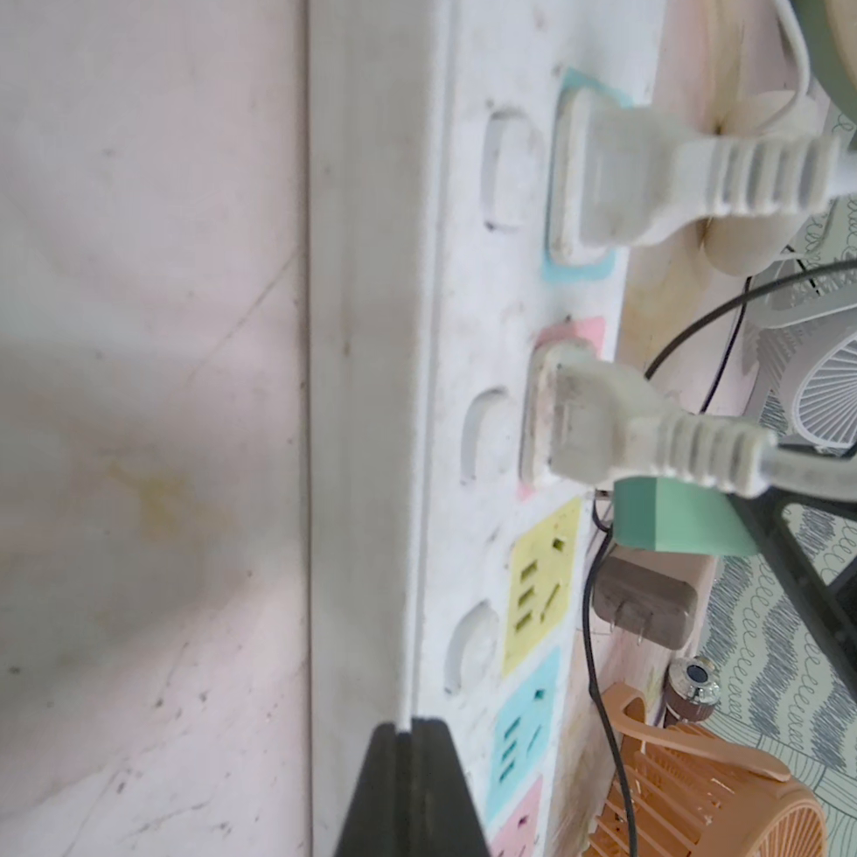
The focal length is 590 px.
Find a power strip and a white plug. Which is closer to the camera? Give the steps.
Power strip: at (469, 11), depth ~ 7.5 cm
White plug: at (603, 430), depth ~ 10.2 cm
Depths: 7.5 < 10.2
Closer to the camera: power strip
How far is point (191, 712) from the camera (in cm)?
10.1
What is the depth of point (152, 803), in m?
0.099
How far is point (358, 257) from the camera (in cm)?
8.8
